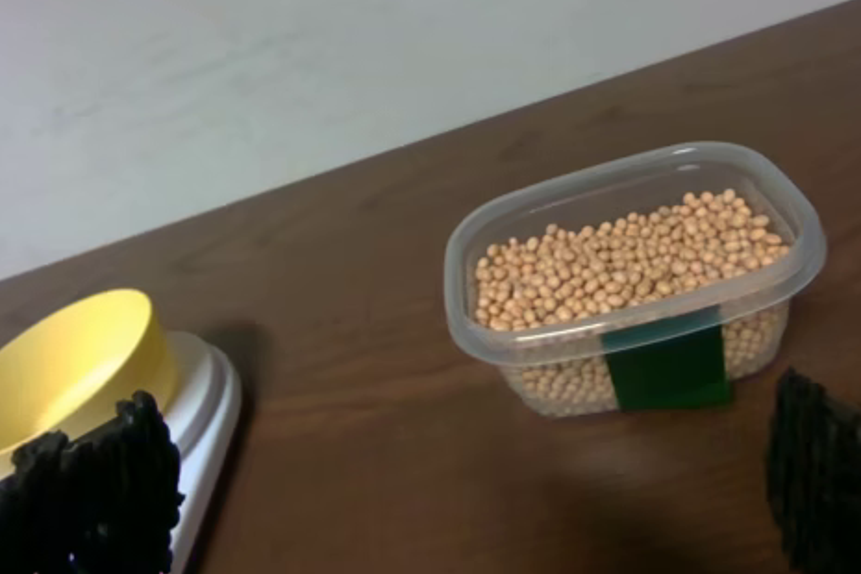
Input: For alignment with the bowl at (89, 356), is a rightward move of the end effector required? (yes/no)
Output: No
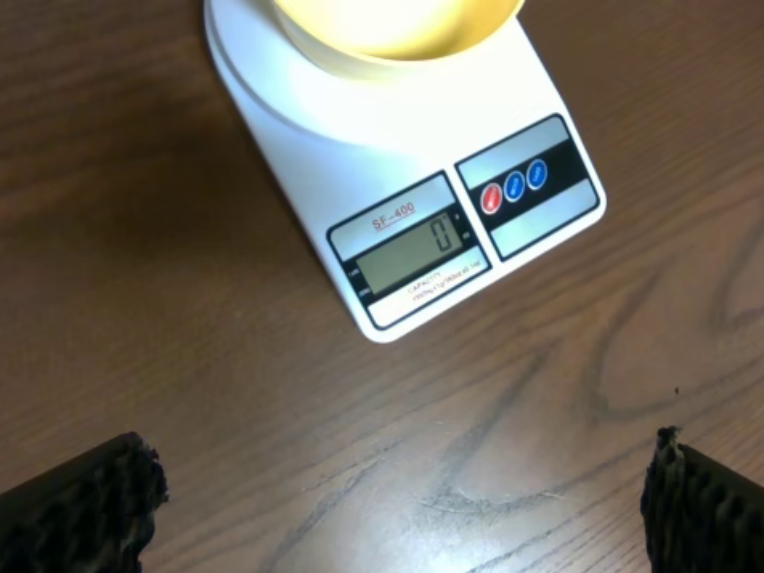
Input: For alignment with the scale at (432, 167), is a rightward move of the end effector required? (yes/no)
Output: Yes
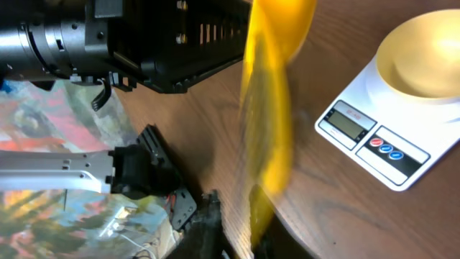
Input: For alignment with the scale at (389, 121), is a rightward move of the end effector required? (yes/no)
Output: Yes
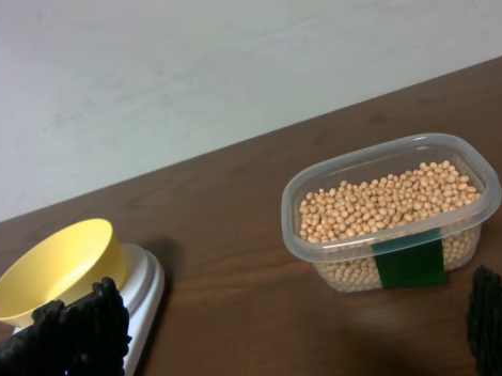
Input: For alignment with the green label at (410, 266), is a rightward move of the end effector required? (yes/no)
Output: Yes
